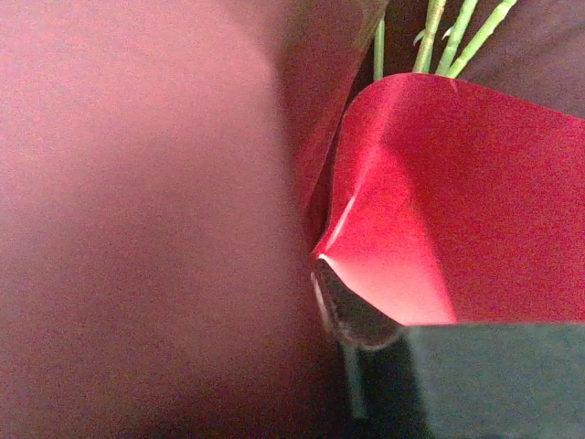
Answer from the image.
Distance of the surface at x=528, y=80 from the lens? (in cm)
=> 14.7cm
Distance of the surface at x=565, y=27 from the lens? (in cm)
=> 13.4cm
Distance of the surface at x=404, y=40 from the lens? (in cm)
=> 17.6cm
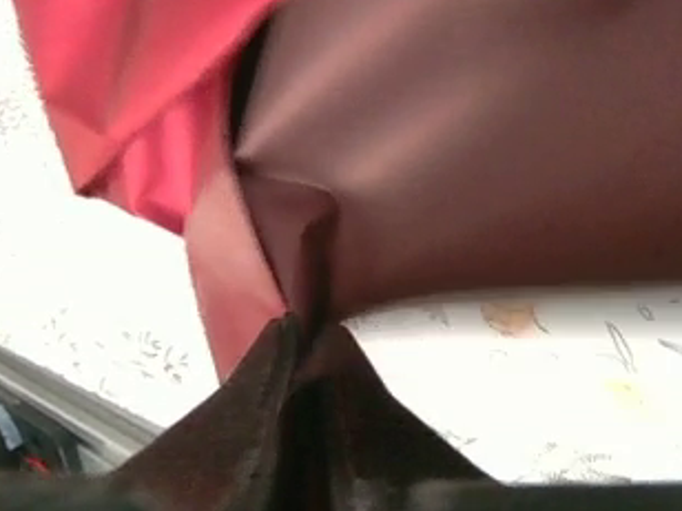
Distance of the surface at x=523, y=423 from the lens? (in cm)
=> 23.4cm
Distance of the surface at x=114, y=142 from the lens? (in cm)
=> 28.6cm
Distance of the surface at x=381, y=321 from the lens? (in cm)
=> 26.3cm
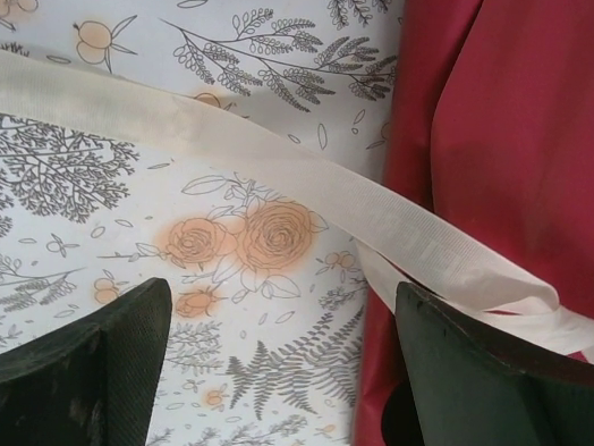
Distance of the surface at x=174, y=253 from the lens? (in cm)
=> 21.6cm
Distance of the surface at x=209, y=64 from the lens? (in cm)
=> 17.7cm
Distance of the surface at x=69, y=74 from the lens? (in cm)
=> 16.3cm
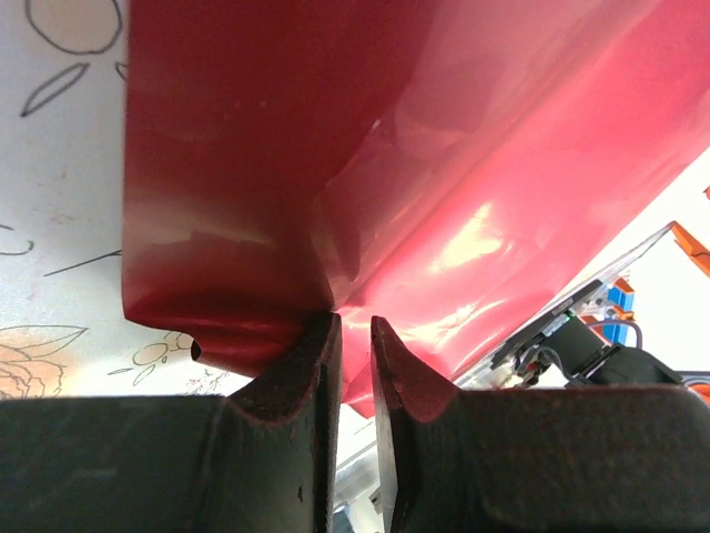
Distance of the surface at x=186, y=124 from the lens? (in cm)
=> 6.5cm
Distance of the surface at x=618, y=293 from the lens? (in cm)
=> 80.3cm
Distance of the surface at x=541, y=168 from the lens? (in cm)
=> 15.2cm
